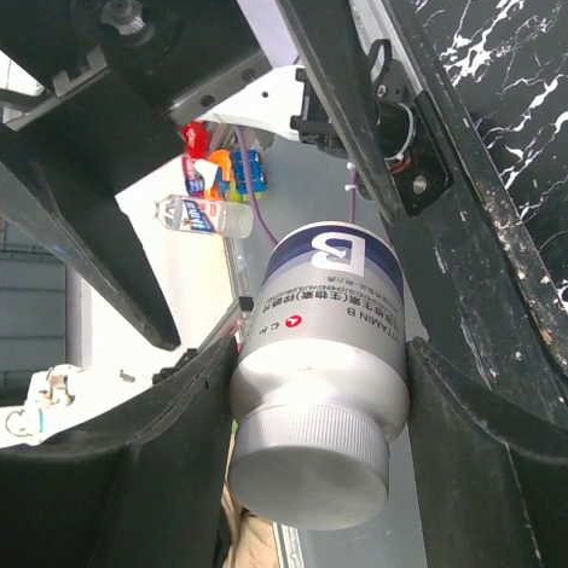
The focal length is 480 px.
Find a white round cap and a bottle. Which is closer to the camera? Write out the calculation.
White round cap: at (308, 465), depth ≈ 10.6 cm
Bottle: at (183, 214), depth ≈ 84.0 cm
Depths: 10.6 < 84.0
Closer to the camera: white round cap
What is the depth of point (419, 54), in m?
0.550
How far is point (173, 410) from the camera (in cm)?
8.7
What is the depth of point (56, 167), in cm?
16.1
